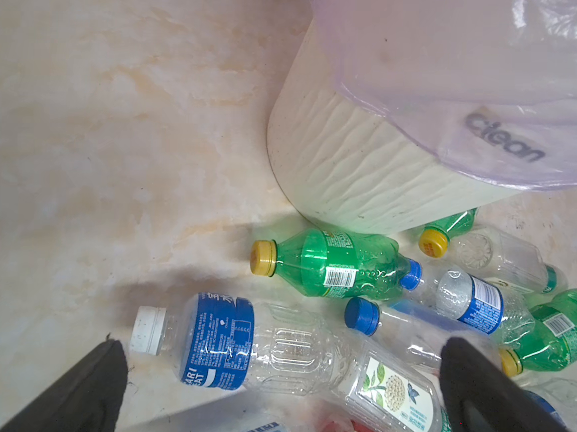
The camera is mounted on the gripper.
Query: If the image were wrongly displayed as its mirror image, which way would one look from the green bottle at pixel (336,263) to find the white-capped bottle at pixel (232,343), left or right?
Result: Right.
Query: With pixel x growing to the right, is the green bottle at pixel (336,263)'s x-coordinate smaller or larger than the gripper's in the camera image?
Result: Larger.
